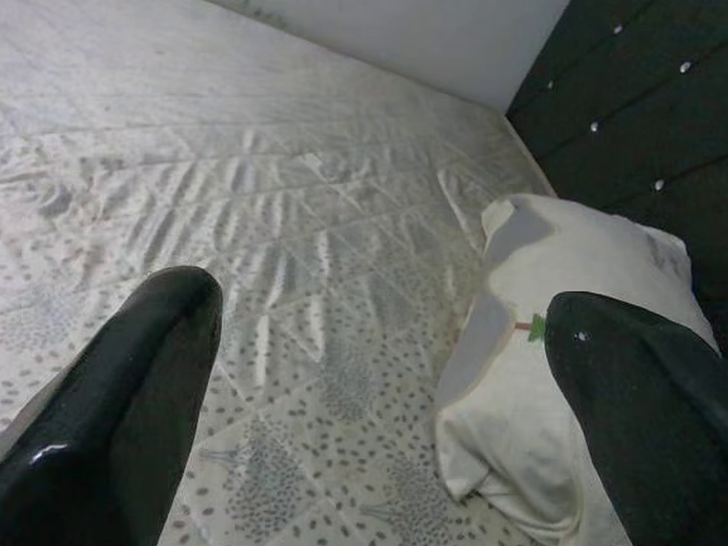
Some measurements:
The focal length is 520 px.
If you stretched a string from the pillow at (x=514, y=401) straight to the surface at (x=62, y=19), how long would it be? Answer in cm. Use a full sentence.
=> From the pillow at (x=514, y=401) to the surface at (x=62, y=19) it is 99.7 cm.
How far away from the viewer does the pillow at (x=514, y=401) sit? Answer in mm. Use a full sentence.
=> From the lens, the pillow at (x=514, y=401) is about 468 mm away.
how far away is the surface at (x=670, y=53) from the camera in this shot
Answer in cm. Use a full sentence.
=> In this image, the depth of the surface at (x=670, y=53) is roughly 97.3 cm.
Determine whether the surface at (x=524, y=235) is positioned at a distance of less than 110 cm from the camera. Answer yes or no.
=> Yes.
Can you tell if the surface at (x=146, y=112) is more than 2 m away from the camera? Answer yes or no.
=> No.
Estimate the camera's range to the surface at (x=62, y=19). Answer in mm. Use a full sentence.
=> Measured from the camera, the surface at (x=62, y=19) is 910 mm away.
